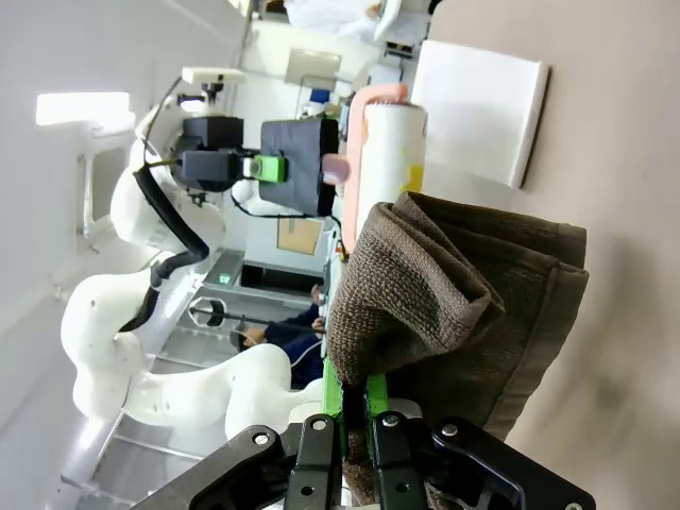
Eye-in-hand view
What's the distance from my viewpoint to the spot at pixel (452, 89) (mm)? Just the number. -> 298
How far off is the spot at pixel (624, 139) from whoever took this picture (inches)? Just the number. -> 6.7
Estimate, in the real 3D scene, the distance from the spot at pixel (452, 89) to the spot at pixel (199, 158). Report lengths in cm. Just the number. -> 24.9
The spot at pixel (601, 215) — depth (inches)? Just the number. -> 7.4
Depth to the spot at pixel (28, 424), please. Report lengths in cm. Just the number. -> 168.9
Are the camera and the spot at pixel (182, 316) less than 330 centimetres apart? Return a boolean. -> False
